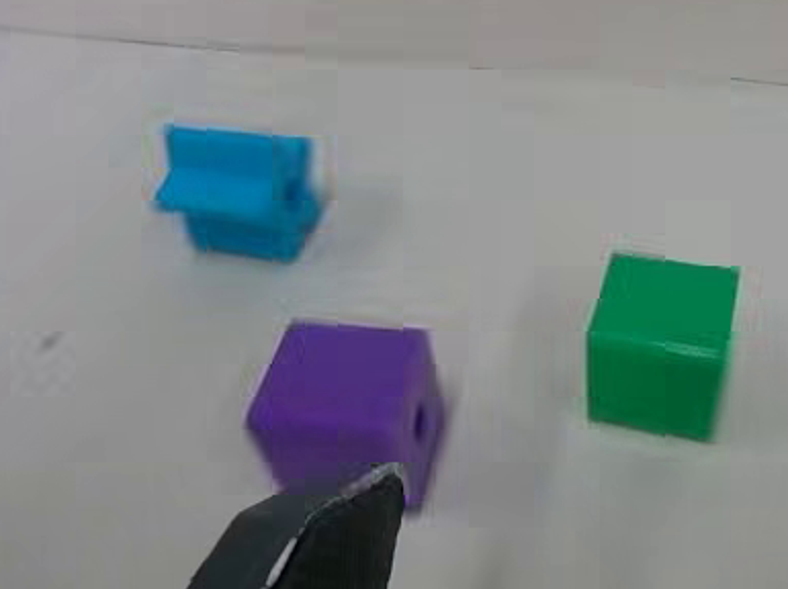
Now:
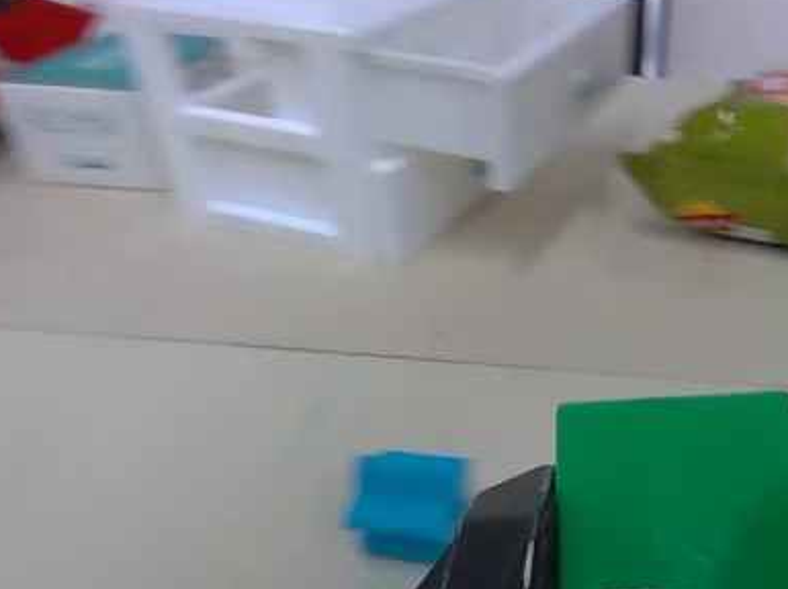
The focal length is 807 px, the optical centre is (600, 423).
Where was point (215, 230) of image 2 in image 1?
out of view
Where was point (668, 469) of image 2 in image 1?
moved
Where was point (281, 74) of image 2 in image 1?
out of view
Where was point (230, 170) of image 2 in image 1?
out of view
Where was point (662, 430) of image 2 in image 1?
moved
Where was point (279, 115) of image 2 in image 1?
out of view
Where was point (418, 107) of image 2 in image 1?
out of view
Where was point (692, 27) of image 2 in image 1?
out of view
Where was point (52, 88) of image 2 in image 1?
out of view
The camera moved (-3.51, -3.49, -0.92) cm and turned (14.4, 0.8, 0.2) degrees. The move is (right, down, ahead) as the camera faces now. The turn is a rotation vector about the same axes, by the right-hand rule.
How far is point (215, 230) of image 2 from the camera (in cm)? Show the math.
In image 1: out of view, so can't triangulate
Estimated depth ≈ 42.7 cm
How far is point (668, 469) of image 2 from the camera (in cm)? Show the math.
In image 1: it moved, so can't triangulate
Estimated depth ≈ 9.1 cm
